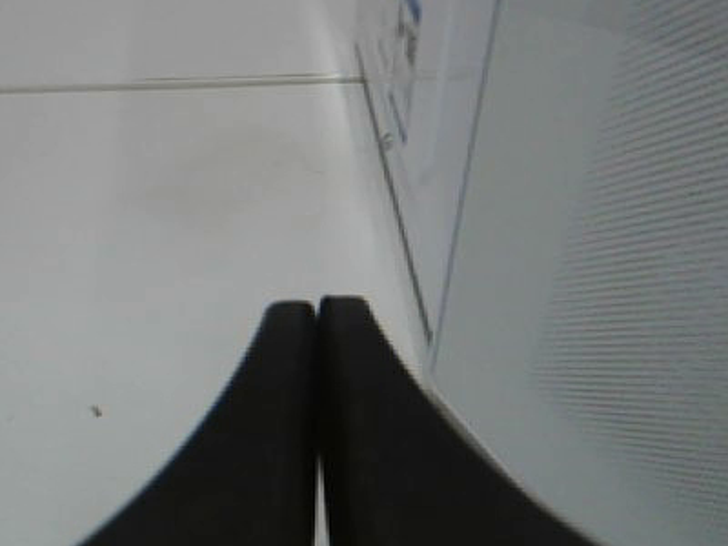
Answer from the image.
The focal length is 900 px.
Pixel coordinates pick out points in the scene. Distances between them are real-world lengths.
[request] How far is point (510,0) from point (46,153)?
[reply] 12.0in.
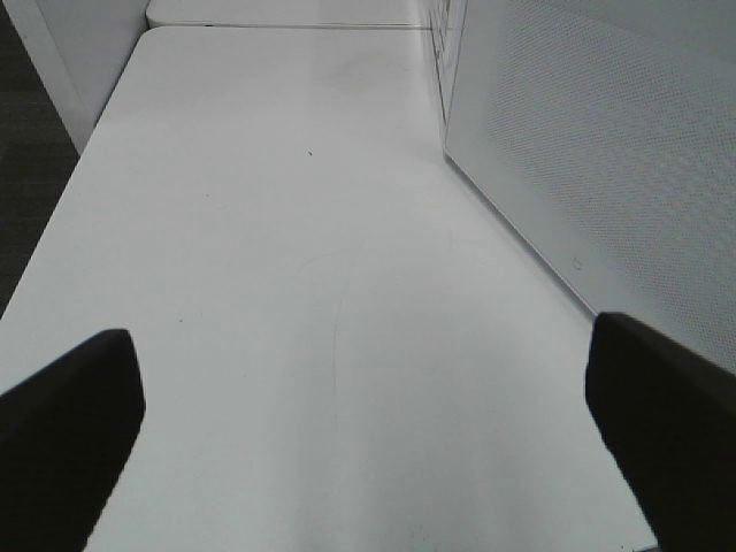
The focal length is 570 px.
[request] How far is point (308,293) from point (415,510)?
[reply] 6.7in.
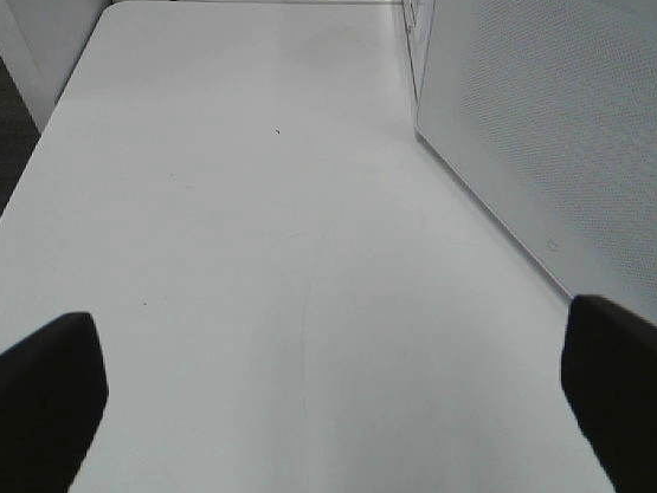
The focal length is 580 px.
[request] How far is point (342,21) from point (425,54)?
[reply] 8.6in.
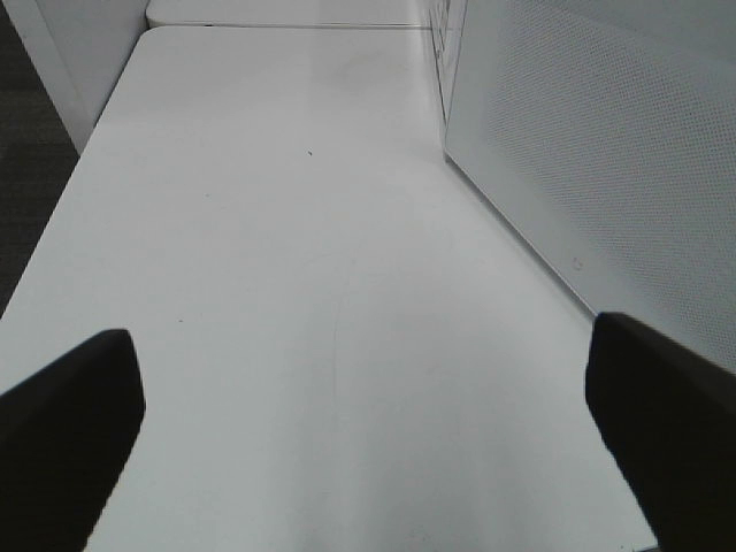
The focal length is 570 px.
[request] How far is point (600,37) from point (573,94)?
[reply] 1.6in.
